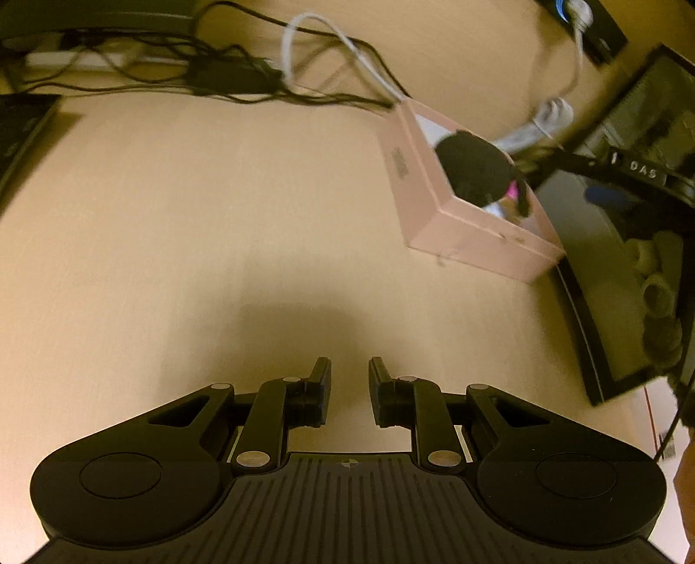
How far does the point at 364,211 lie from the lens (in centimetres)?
29.2

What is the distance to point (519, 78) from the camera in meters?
0.366

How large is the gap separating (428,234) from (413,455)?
235mm

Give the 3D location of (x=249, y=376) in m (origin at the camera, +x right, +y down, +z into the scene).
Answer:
(-0.057, 0.050, 0.171)

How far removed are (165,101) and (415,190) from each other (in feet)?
0.890

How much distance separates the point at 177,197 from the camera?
0.682ft

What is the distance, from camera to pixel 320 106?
371 millimetres

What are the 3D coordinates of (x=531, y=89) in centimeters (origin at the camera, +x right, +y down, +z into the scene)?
(27.9, -30.5, 37.9)

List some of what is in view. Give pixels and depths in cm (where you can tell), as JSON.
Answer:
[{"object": "box", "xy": [417, 191], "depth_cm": 28.7}, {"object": "plush toy", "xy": [474, 167]}]

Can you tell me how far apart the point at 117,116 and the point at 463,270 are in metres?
0.375

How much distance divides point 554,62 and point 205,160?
498mm

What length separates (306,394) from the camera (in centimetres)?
9.9

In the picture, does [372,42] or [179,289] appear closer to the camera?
[179,289]

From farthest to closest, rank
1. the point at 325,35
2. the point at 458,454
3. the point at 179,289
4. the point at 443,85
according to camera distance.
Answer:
the point at 443,85
the point at 325,35
the point at 179,289
the point at 458,454

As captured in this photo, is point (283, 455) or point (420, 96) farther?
point (420, 96)

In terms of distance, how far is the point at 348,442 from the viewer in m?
0.176

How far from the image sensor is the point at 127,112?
0.225 m

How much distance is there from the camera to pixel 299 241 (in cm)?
23.8
